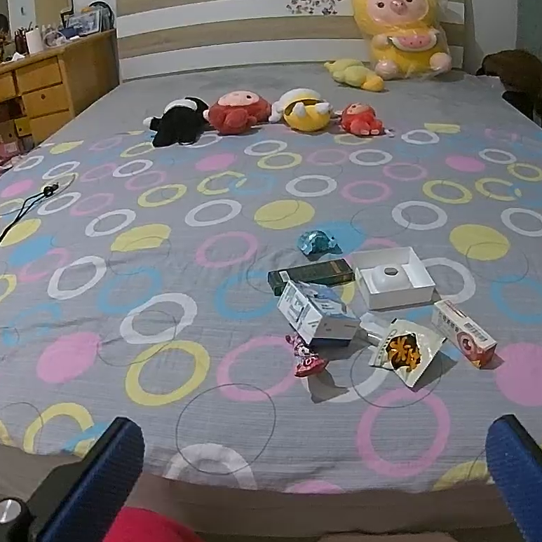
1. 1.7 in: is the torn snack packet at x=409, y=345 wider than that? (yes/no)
Yes
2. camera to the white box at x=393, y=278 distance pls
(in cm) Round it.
About 60 cm
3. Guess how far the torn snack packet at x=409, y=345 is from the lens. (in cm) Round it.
About 49 cm
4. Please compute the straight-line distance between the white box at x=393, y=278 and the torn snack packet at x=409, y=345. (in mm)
About 136 mm
